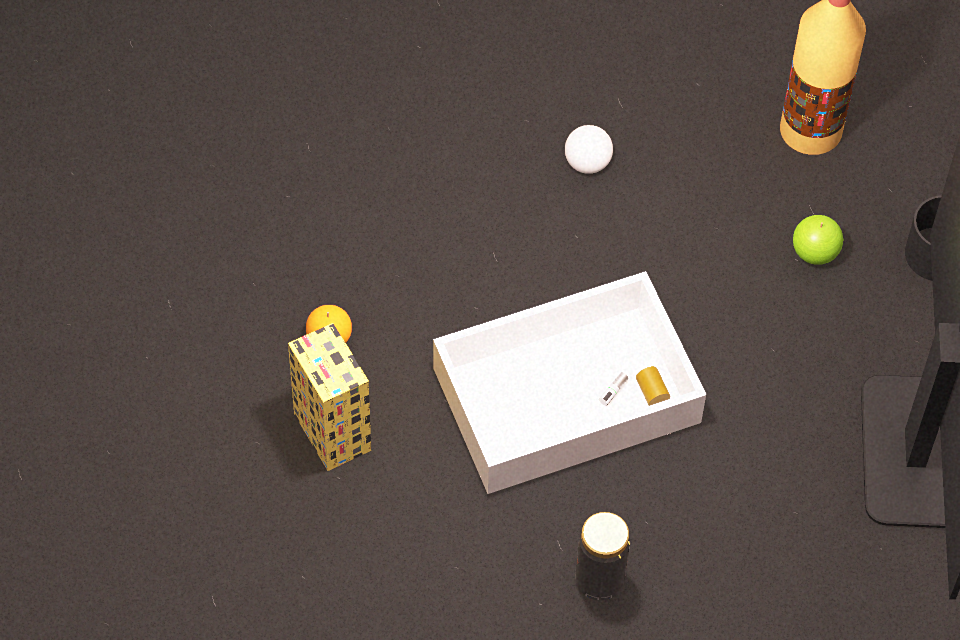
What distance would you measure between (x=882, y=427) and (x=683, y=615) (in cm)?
38.0

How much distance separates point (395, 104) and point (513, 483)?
0.625m

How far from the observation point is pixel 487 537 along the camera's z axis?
340.3 centimetres

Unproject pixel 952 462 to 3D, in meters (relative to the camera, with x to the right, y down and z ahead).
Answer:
(0.579, 0.175, 3.264)

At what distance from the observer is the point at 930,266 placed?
358.9 cm

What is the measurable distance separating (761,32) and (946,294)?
2.063 feet

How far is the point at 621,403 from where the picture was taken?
3505mm

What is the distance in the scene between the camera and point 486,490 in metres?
3.436

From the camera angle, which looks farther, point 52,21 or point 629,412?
point 52,21

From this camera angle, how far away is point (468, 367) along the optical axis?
3.529 meters

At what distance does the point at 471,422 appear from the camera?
3404mm

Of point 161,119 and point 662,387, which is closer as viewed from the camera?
point 662,387

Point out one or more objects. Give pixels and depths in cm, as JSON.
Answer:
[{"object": "cylinder", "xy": [652, 385], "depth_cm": 348.4}, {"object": "battery", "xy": [613, 388], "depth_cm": 350.0}]

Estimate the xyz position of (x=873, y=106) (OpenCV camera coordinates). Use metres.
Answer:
(0.556, -0.302, 3.765)

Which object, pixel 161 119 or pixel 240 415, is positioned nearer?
pixel 240 415

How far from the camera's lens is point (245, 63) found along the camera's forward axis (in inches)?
149.03

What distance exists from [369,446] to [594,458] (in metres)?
0.293

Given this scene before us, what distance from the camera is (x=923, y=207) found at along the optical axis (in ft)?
11.793
